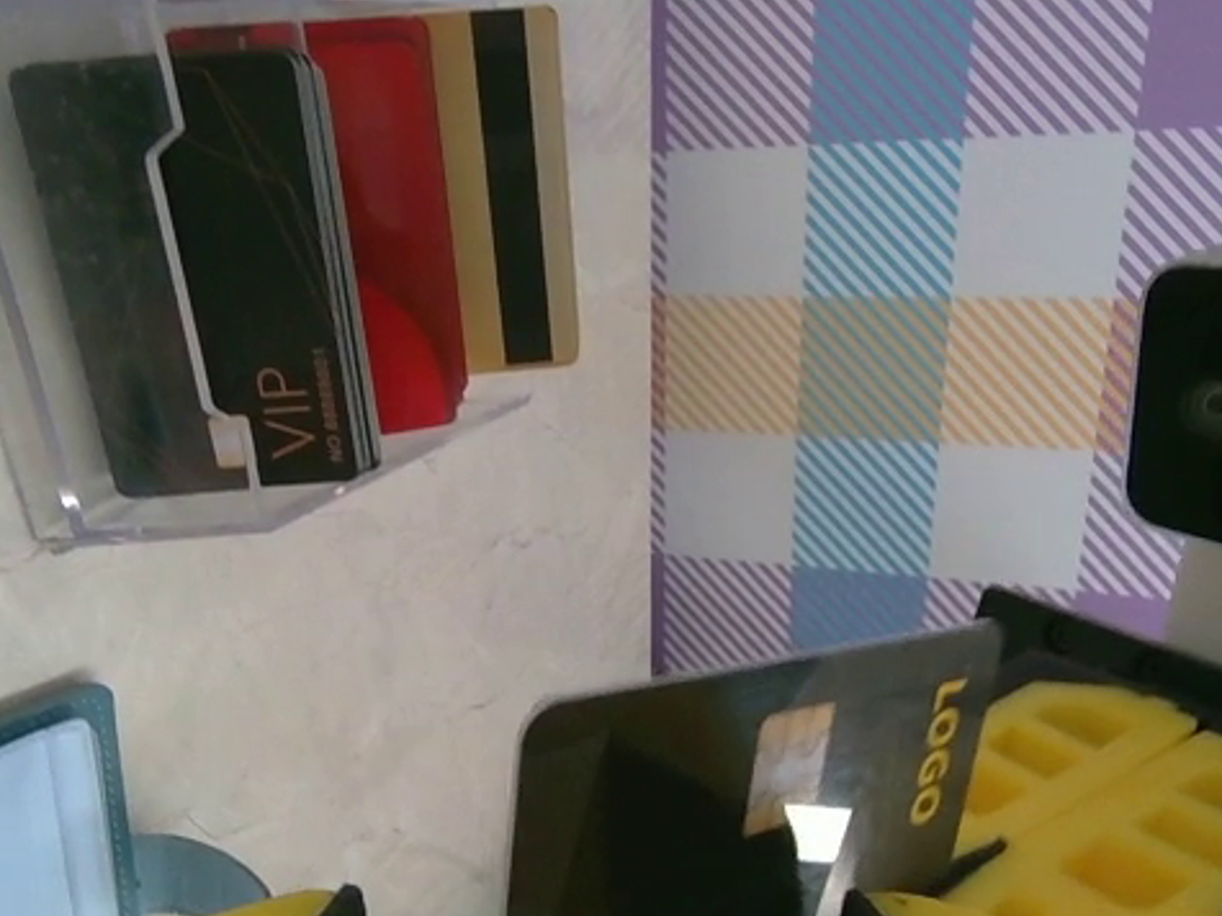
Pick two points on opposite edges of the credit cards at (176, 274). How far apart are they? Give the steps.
Actual size ≈ 5.8 cm
Edges: (65, 293), (347, 246)
Size in pixels = √((347 - 65)² + (293 - 246)²) = 286 px
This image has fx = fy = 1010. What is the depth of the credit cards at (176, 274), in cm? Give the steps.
Depth = focal length · actual size / size in pixels = 1010 · 5.8 / 286 = 20.5 cm
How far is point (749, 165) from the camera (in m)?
0.615
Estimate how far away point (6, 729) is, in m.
0.203
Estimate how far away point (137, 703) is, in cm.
24.3
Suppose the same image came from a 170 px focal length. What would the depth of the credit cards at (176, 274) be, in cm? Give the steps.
Depth = focal length · actual size / size in pixels = 170 · 5.8 / 286 = 3.4 cm
